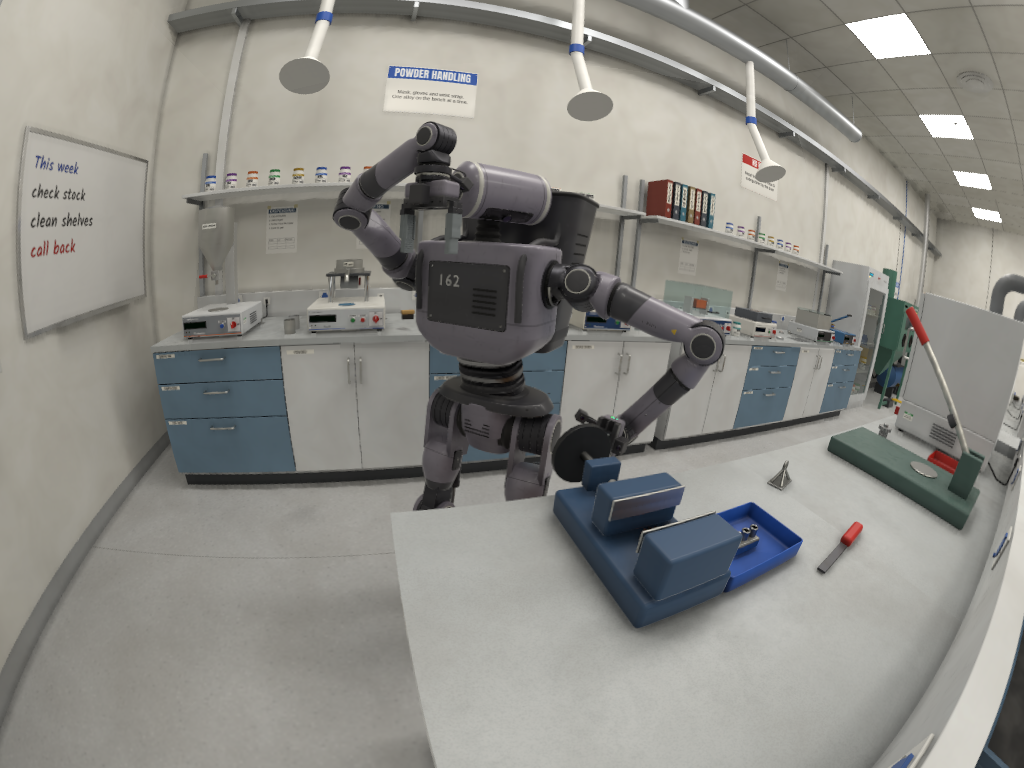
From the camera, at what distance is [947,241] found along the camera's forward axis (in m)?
4.815

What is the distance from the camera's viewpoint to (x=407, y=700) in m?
0.987

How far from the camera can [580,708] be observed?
33.2cm

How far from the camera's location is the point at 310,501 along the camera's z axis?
1.929 m

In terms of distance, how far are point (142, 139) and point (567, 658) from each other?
315.8 cm

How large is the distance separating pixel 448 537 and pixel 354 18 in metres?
3.038

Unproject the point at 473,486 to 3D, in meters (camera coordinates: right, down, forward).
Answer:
(-0.217, 0.577, 2.251)

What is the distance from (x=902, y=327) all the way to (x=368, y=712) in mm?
6595

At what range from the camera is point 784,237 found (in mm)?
3449

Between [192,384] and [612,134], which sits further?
[612,134]

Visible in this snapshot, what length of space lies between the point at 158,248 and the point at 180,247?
18.5cm

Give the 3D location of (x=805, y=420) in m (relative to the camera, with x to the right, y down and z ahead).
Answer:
(3.032, 0.377, 3.472)

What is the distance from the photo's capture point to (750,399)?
2916 mm

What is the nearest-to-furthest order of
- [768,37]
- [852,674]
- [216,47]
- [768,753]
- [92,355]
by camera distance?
[768,753] < [852,674] < [92,355] < [216,47] < [768,37]

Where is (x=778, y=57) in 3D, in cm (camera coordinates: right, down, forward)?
(273.6, -335.2, 260.8)

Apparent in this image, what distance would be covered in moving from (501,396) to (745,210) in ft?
11.401

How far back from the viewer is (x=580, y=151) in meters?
2.580

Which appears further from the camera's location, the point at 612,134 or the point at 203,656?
the point at 612,134

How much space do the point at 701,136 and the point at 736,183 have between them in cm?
57.8

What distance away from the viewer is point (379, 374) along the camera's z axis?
1958 mm

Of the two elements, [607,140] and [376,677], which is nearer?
[376,677]

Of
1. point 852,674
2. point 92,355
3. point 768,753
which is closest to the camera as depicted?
point 768,753

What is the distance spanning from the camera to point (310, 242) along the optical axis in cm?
225.0
